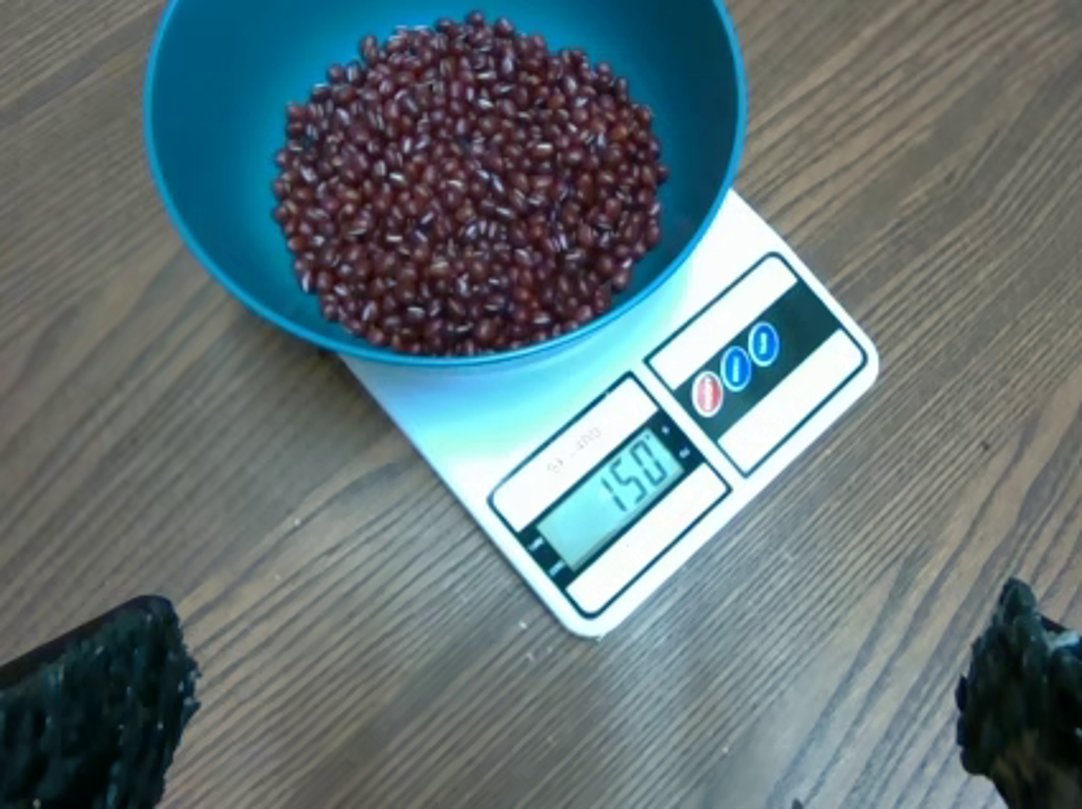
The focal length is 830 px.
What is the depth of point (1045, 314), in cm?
33.4
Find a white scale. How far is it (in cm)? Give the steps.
Location: (604, 443)
Endpoints: (466, 506), (783, 242)
Apparent size = sqrt((783 - 466)^2 + (506 - 242)^2) = 413 px
Real size ≈ 15.1 cm
Depth = focal length * real size / apparent size = 830 * 15.1 / 413 = 30.3 cm
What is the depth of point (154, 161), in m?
0.22
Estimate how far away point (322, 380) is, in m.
0.31
